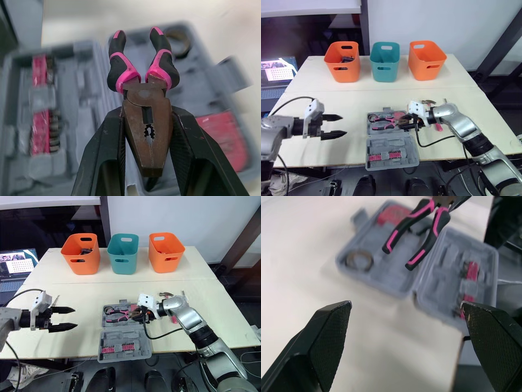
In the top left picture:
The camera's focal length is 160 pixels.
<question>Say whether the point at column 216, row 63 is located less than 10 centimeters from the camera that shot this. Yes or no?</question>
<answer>No.</answer>
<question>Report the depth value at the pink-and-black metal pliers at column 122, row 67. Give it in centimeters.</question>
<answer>Roughly 10.6 centimeters.</answer>
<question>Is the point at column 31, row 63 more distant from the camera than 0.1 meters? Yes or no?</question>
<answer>Yes.</answer>
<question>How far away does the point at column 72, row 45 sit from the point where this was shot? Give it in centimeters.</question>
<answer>Roughly 20.9 centimeters.</answer>
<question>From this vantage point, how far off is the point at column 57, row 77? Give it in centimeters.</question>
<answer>Roughly 20.3 centimeters.</answer>
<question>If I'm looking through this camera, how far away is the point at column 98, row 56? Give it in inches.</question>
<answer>Roughly 8.2 inches.</answer>
